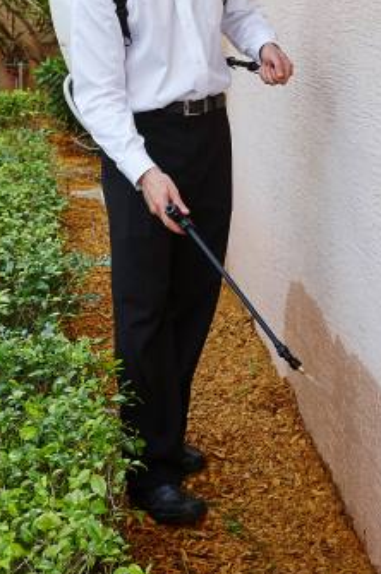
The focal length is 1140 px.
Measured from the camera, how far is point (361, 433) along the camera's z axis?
132 inches

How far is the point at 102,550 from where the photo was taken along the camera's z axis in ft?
7.50

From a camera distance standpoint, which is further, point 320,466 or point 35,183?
point 35,183

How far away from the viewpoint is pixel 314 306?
3.89 meters

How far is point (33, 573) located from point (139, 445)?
0.84m

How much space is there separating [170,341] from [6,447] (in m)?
0.72

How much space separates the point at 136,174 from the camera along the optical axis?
301 cm

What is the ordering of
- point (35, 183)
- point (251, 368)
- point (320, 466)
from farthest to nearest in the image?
point (35, 183) → point (251, 368) → point (320, 466)

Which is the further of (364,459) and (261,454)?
(261,454)

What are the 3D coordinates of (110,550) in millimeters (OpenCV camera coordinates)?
(-156, 505, 2306)

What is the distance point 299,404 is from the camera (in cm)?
431

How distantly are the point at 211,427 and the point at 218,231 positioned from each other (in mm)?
1034

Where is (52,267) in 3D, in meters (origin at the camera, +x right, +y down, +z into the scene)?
(-0.50, -0.07, 4.17)

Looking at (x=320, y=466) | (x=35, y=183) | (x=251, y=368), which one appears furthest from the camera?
(x=35, y=183)

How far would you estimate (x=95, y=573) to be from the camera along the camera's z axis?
238cm

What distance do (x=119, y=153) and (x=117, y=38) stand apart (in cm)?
33

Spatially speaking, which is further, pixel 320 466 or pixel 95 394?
pixel 320 466

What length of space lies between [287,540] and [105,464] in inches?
35.5

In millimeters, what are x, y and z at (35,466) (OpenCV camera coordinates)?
(-355, 405, 2683)

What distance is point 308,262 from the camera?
13.0 feet

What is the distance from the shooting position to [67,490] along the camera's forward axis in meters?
2.65

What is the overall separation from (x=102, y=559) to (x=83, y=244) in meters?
4.19

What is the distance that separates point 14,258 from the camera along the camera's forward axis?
171 inches
